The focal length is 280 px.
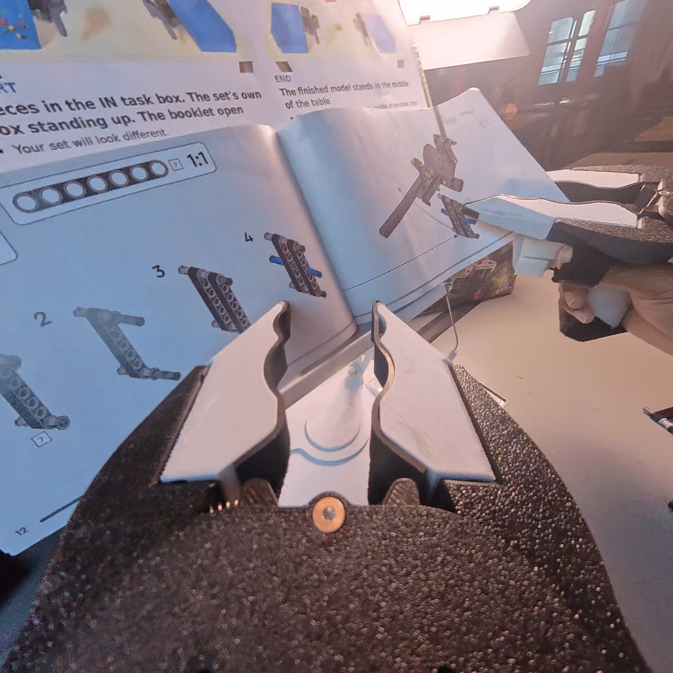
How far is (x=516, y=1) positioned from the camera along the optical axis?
0.40m

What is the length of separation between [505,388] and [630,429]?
11.3 cm

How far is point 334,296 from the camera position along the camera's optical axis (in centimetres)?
17.3

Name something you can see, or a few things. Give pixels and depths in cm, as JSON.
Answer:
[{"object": "glossy booklet", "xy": [175, 255], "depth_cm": 12.8}, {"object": "white metal stand", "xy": [327, 433], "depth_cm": 30.8}, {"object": "open booklet", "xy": [225, 262], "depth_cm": 13.8}]

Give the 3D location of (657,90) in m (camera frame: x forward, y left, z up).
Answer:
(3.103, -3.523, 2.698)

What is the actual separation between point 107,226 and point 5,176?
32 millimetres

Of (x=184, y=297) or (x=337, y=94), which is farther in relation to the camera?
(x=337, y=94)

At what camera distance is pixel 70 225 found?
11.1cm

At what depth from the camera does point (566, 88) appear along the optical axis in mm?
3305

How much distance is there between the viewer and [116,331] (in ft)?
0.40

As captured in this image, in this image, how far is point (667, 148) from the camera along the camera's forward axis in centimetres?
167.2

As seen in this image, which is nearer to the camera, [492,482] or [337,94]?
[492,482]

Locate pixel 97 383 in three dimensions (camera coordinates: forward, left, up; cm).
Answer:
(12.0, 10.1, -2.0)

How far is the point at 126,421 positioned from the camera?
126 millimetres

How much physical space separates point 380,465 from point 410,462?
14mm

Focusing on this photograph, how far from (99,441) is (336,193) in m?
0.17

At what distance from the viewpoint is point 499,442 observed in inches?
2.75

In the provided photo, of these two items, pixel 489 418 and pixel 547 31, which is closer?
pixel 489 418
